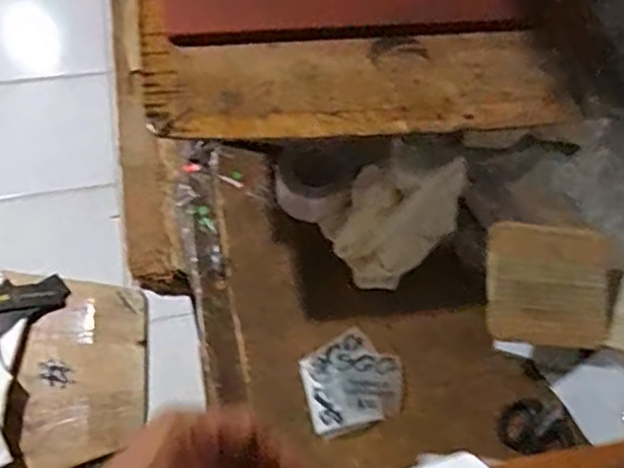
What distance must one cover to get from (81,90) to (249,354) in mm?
1492

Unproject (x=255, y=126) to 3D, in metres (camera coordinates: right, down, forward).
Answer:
(-0.045, -0.087, 0.525)

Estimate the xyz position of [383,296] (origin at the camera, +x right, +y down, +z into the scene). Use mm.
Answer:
(70, 61, 629)

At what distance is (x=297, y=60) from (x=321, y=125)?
0.218ft

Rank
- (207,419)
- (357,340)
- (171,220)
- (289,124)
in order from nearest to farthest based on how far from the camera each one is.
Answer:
(207,419) → (289,124) → (357,340) → (171,220)

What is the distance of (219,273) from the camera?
628mm

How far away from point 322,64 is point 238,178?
0.181 m

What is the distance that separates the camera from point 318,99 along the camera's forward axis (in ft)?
1.786

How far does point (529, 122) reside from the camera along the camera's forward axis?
0.568 metres

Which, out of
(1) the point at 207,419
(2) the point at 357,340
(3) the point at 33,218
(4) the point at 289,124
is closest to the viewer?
(1) the point at 207,419

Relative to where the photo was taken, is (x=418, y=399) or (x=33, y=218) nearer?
(x=418, y=399)

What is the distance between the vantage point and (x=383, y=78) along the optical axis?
565 millimetres

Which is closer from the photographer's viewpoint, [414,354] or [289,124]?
[289,124]

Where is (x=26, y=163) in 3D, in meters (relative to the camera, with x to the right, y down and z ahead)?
(-0.758, -0.187, 1.740)

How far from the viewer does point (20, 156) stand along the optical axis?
5.772ft

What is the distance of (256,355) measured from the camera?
592 mm

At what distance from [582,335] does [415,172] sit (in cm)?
21.3

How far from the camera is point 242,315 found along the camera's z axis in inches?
24.12

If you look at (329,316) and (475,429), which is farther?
(329,316)

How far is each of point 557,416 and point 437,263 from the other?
6.98 inches

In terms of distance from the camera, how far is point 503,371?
596 mm

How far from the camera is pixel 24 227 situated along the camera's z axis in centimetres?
171.6

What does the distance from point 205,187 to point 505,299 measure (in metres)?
0.325
